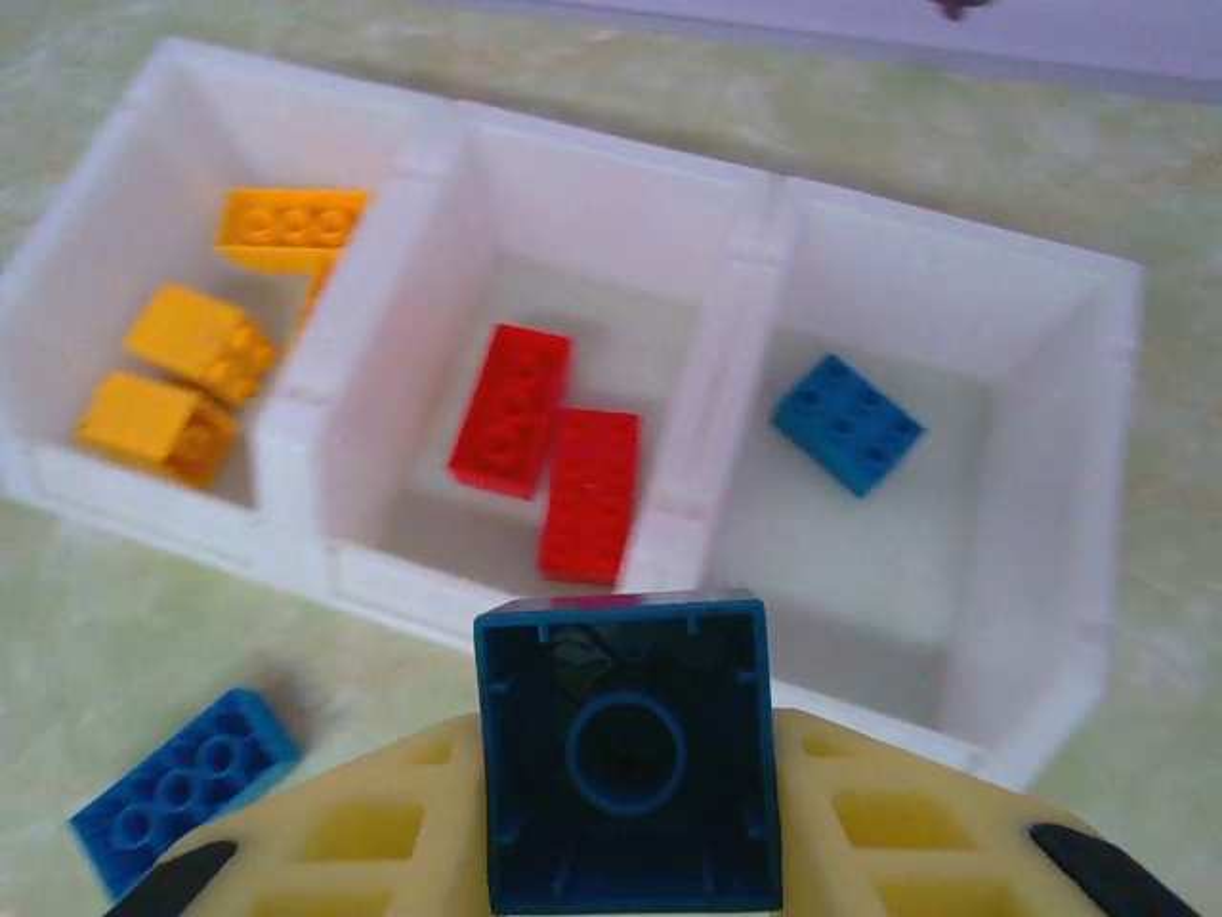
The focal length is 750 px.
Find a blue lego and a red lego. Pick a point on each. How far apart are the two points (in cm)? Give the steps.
Blue lego: pixel (625, 705), depth: about 8.6 cm
Red lego: pixel (499, 453), depth: about 28.3 cm
Gap across the image: about 5.5 cm
Depth gap = 28.3 - 8.6 = 19.7 cm
Total distance = sqrt(gap across the image^2 + depth gap^2) = sqrt(5.5^2 + 19.7^2) = 20.5 cm
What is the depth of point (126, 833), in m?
0.24
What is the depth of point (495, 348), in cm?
29.4
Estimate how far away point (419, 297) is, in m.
0.27
